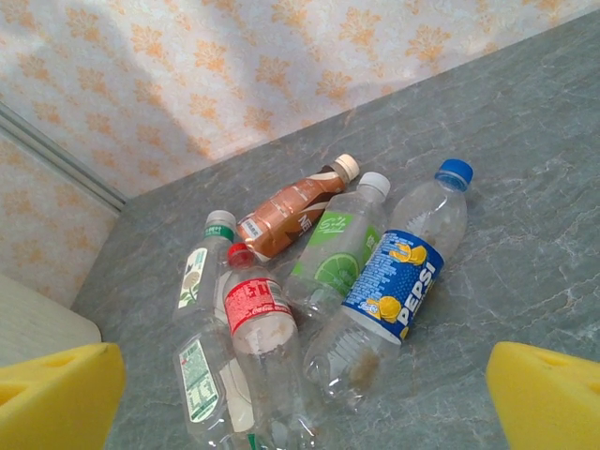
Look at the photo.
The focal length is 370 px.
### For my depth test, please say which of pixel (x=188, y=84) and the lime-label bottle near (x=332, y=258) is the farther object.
pixel (x=188, y=84)

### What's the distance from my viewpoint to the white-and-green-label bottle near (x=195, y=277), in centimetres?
41.6

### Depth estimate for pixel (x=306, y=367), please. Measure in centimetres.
28.2

